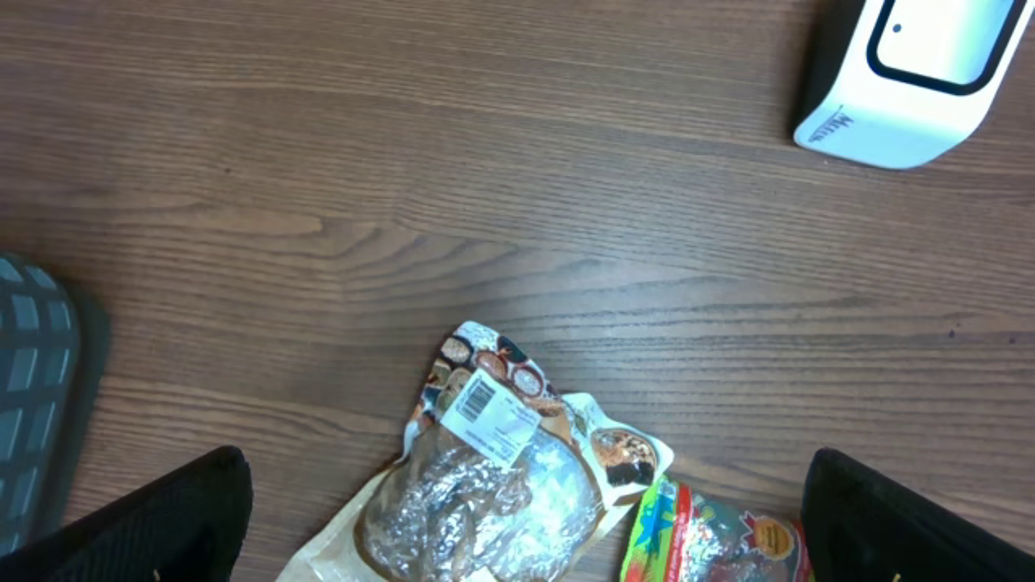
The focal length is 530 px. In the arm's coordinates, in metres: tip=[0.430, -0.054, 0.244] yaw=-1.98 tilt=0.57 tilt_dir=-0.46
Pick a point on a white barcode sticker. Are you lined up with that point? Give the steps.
White barcode sticker: pixel (487, 419)
Going straight down, the gripper lands at: (507, 389)
Offset right in the image ≈ -0.012 m
Offset up in the image ≈ -0.018 m
Image right, in the arm's axes = (cos(yaw), sin(yaw)) = (cos(-1.98), sin(-1.98)) = (-0.398, -0.917)
Image up, in the arm's axes = (-sin(yaw), cos(yaw)) = (0.917, -0.398)
Move = offset right * image right + offset up * image up = -0.012 * (-0.398, -0.917) + (-0.018) * (0.917, -0.398) = (-0.012, 0.018) m
Target = tip + move = (0.430, -0.054) + (-0.012, 0.018) = (0.418, -0.036) m
Distance to move = sqrt((-0.012)^2 + 0.018^2) = 0.022 m
Lined up (within 0.02 m)? 0.022 >= 0.02, so no
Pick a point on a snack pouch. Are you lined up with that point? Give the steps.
Snack pouch: pixel (519, 476)
Going straight down, the gripper lands at: (507, 389)
Offset right in the image ≈ 0.007 m
Offset up in the image ≈ -0.049 m
Image right, in the arm's axes = (cos(yaw), sin(yaw)) = (cos(-1.98), sin(-1.98)) = (-0.398, -0.917)
Image up, in the arm's axes = (-sin(yaw), cos(yaw)) = (0.917, -0.398)
Move = offset right * image right + offset up * image up = 0.007 * (-0.398, -0.917) + (-0.049) * (0.917, -0.398) = (-0.048, 0.013) m
Target = tip + move = (0.430, -0.054) + (-0.048, 0.013) = (0.382, -0.041) m
Distance to move = sqrt((-0.048)^2 + 0.013^2) = 0.050 m
Lined up (within 0.02 m)? 0.050 >= 0.02, so no
